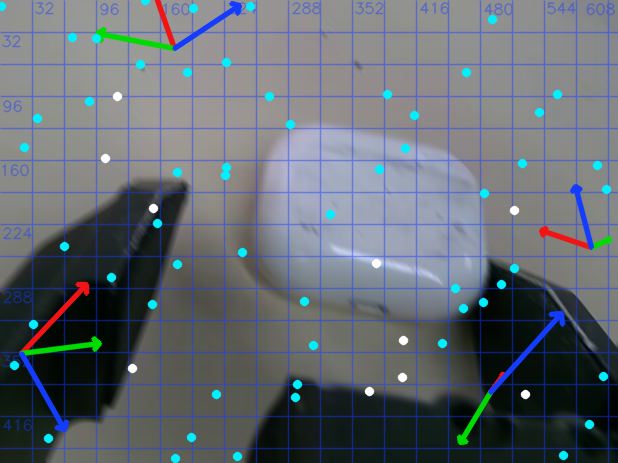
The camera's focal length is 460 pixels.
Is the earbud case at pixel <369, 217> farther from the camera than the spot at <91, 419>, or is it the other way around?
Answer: earbud case at pixel <369, 217>
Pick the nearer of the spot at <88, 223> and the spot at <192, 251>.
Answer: spot at <88, 223>
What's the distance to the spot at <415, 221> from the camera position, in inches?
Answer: 3.6
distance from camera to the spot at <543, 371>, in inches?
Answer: 3.0
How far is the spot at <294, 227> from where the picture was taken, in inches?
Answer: 3.4
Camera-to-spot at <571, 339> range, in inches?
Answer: 2.8
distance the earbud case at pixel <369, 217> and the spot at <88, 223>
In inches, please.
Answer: 2.0
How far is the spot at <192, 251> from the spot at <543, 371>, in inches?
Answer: 2.7
